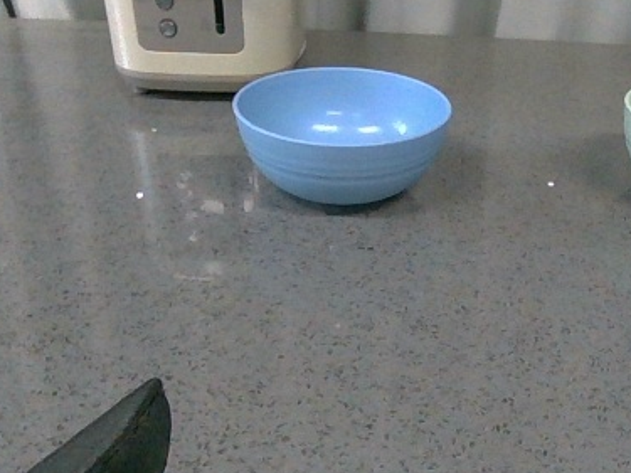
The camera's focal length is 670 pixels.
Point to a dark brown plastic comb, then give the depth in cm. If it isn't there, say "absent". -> absent
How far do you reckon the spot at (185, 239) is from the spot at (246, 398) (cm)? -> Around 13.6 centimetres.
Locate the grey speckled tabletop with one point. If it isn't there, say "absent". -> (381, 357)
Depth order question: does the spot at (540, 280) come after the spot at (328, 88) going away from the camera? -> Nope.
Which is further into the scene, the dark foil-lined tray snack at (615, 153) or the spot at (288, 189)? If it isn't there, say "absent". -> absent
